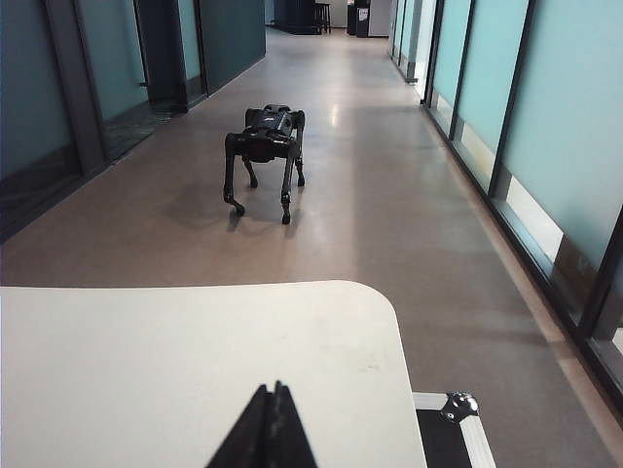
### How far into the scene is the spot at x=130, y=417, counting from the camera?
approx. 28.6 cm

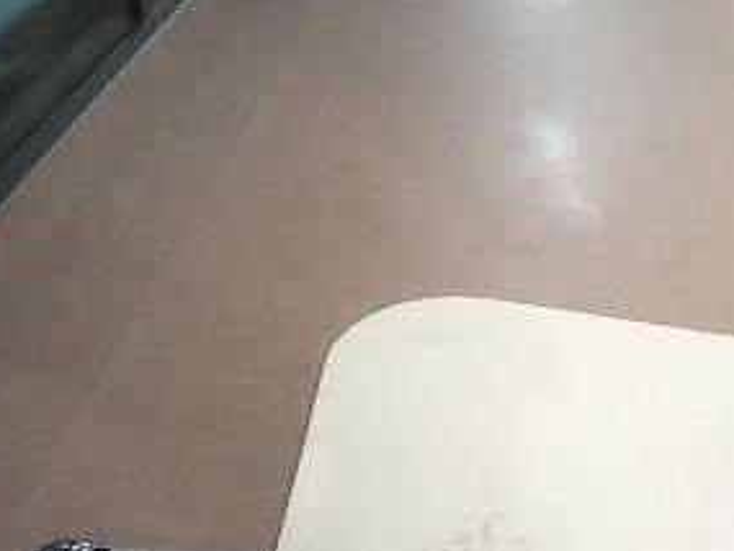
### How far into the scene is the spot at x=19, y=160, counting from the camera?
approx. 209.6 cm

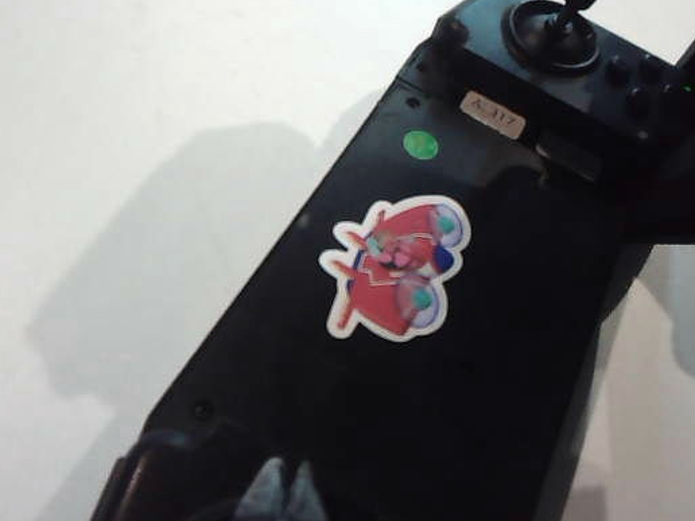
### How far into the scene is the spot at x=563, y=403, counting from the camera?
approx. 14.6 cm

